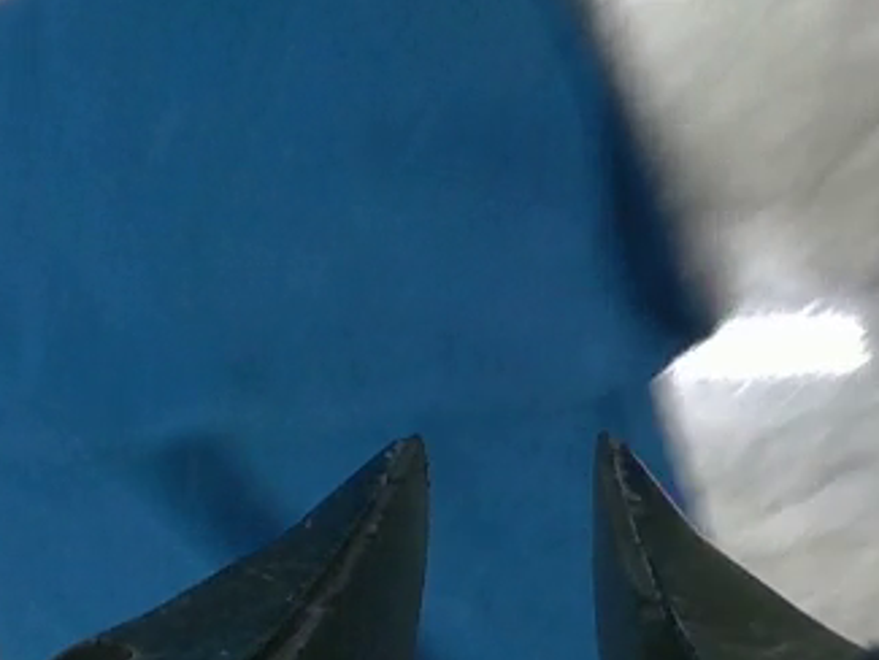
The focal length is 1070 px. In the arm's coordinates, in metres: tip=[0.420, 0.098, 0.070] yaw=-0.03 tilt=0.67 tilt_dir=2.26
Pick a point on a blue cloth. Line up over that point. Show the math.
Blue cloth: pixel (271, 193)
Going straight down, the gripper lands at: (653, 337)
Gap right in the picture ≈ -0.085 m
Gap up in the picture ≈ 0.016 m
Picture right, in the arm's axes = (cos(yaw), sin(yaw)) = (cos(-0.03), sin(-0.03)) = (1.000, -0.030)
Picture up, in the arm's axes = (-sin(yaw), cos(yaw)) = (0.030, 1.000)
Move = gap right × picture right + gap up × picture up = -0.085 × (1.000, -0.030) + 0.016 × (0.030, 1.000) = (-0.085, 0.019) m
New position = tip + move = (0.420, 0.098) + (-0.085, 0.019) = (0.335, 0.117) m
Distance to move = √((-0.085)² + 0.019²) = 0.087 m
Lined up to begin with (within 0.02 m)? 0.087 ≥ 0.02, so no
